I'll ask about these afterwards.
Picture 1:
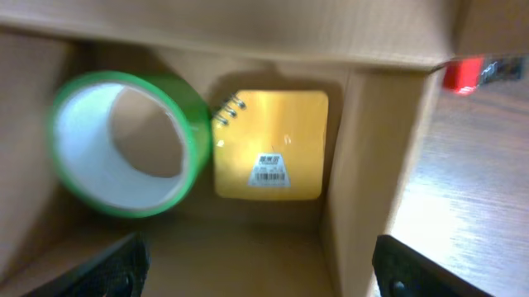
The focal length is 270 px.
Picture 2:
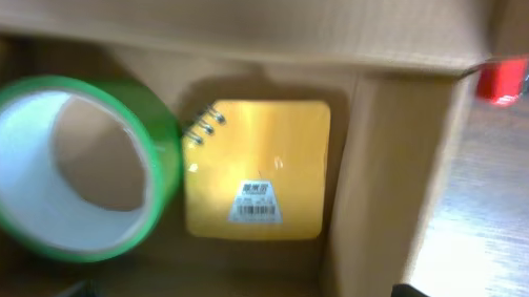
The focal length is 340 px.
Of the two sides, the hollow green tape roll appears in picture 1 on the left.
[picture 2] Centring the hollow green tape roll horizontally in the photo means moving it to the right.
